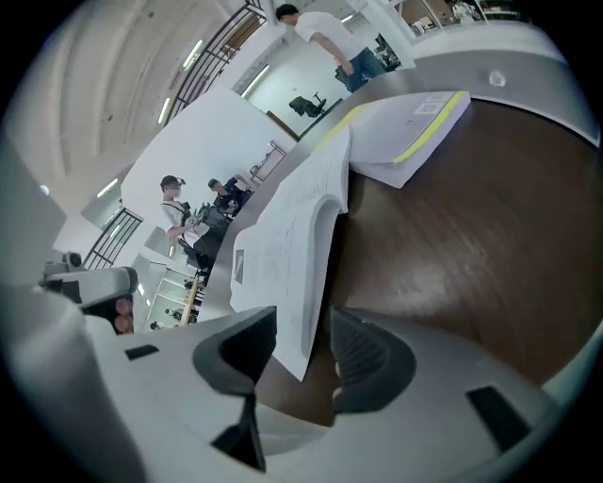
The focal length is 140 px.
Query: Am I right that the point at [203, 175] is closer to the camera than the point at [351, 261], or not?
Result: no
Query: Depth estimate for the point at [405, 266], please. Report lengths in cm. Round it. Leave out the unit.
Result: 8
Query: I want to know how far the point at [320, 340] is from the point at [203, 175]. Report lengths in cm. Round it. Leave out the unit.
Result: 307
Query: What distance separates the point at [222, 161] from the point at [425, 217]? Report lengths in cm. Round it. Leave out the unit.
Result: 286
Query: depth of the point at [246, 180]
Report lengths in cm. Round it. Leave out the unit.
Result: 241
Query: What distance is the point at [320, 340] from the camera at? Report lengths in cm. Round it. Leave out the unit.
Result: 11
